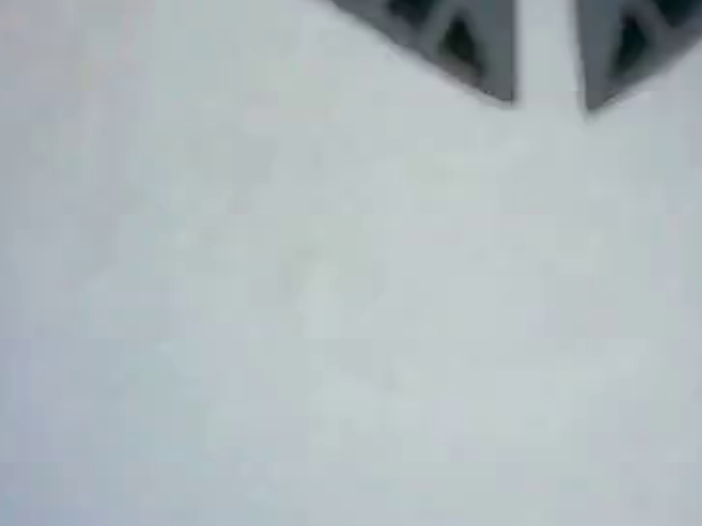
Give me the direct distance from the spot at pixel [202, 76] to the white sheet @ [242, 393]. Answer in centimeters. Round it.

8 centimeters.

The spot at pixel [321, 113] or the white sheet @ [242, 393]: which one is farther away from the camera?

The spot at pixel [321, 113].

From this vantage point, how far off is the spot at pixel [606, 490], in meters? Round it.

0.18 meters.

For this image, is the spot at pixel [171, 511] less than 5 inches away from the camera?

No.

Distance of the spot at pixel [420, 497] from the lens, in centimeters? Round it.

17 centimeters.

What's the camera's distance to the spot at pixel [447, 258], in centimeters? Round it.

20 centimeters.

